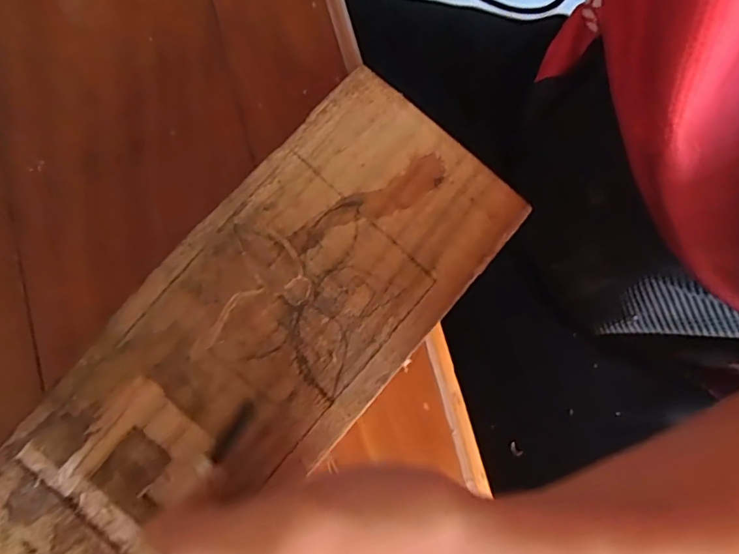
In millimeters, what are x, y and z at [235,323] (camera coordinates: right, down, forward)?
(-61, 21, 227)

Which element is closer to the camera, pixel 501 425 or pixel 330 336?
pixel 330 336

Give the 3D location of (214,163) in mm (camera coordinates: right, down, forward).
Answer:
(-86, -63, 277)

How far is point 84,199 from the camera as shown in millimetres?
265

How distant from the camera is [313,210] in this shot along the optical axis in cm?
23.9

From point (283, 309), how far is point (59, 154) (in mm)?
162

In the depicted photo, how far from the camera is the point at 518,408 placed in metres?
0.389

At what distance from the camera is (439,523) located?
0.456 feet

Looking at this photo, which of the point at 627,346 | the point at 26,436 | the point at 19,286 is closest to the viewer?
the point at 26,436

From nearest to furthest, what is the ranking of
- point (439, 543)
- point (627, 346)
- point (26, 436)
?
point (439, 543) < point (26, 436) < point (627, 346)

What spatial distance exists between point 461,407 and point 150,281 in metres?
0.171

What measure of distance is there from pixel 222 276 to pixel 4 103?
0.566ft

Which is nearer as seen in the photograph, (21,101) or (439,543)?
(439,543)

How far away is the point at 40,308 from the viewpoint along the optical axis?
0.254 metres

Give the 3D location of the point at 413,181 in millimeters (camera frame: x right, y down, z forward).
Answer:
(21, -46, 246)

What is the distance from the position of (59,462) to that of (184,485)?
0.182ft

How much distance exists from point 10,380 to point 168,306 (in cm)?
10.4

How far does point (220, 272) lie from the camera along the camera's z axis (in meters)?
0.230

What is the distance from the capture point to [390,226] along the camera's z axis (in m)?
0.242

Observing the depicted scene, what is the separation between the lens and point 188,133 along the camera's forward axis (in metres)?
0.279

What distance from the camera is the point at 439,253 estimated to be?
24.2cm

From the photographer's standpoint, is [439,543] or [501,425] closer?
[439,543]

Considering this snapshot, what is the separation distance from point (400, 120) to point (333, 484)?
0.569 feet
